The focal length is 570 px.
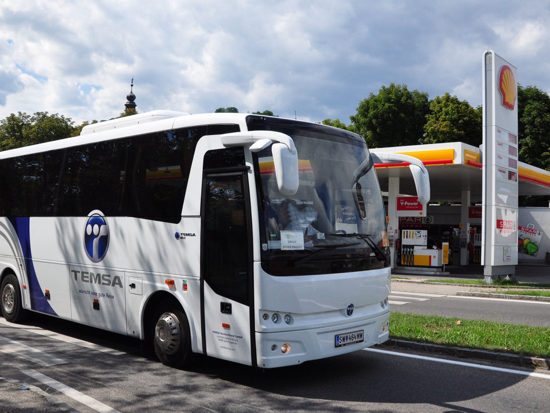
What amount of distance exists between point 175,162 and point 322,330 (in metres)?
2.82

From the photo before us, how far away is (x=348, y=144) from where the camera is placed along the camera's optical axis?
7.32 metres

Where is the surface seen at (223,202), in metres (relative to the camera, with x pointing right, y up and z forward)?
(-0.60, 0.05, 6.55)

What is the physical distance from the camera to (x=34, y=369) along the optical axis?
23.1 feet

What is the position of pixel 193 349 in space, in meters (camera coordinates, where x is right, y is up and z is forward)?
(-0.97, -1.71, 6.84)

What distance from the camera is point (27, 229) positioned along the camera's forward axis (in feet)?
33.5

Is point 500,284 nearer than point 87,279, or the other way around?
point 87,279

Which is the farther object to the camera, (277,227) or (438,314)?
(438,314)

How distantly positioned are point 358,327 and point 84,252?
14.7 feet

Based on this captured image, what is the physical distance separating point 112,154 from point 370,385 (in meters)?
4.89

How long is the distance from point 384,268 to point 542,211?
33740 millimetres

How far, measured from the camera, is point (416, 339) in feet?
28.9

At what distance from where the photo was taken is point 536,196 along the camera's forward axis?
171 feet

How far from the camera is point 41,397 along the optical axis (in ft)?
19.1

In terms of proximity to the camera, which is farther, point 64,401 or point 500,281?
point 500,281

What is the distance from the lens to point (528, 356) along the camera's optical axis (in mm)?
7747

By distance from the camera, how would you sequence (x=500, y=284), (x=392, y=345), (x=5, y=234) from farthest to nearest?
(x=500, y=284) → (x=5, y=234) → (x=392, y=345)

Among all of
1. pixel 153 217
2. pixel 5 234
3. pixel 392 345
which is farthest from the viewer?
pixel 5 234

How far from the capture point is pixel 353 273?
6.74m

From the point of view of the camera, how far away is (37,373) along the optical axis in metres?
6.85

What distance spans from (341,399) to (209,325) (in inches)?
66.7

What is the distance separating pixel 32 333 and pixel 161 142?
456 centimetres

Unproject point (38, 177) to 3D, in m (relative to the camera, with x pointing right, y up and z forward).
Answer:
(-4.18, 0.51, 10.03)
